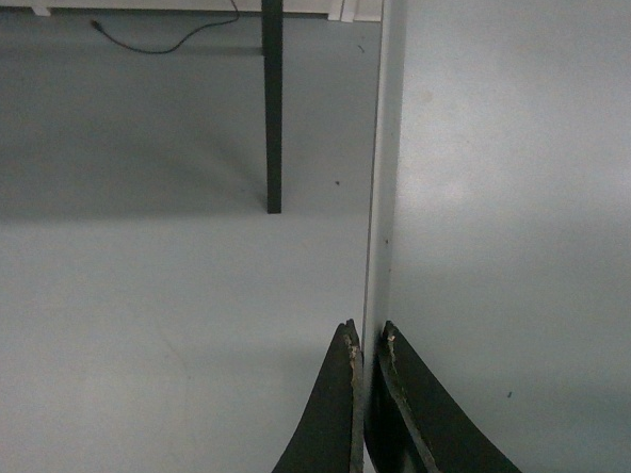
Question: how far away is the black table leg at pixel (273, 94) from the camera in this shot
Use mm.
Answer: It's 830 mm away.

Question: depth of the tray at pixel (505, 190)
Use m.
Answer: 0.110 m, roughly.

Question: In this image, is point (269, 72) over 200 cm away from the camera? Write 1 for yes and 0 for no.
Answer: 0

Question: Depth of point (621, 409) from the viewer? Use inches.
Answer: 4.1 in or so.

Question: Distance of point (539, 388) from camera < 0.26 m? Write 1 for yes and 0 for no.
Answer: 1

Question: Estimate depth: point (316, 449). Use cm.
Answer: I'd estimate 6.4 cm.

